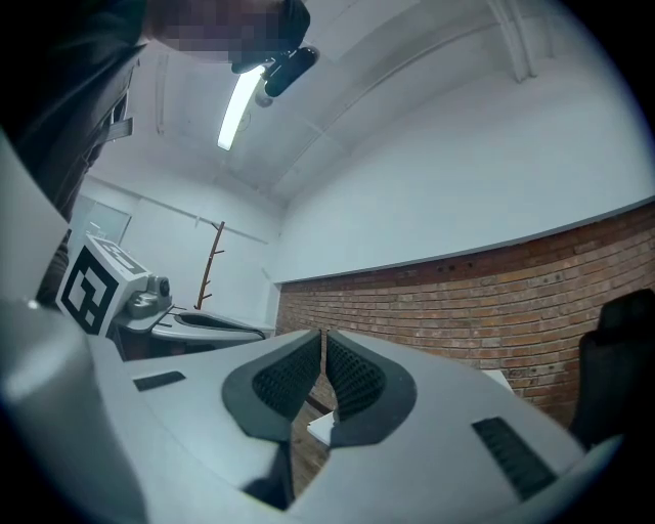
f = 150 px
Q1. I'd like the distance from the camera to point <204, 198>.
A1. Approximately 200.6 centimetres

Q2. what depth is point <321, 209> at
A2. Approximately 193.9 centimetres

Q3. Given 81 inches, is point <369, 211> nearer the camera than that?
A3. Yes

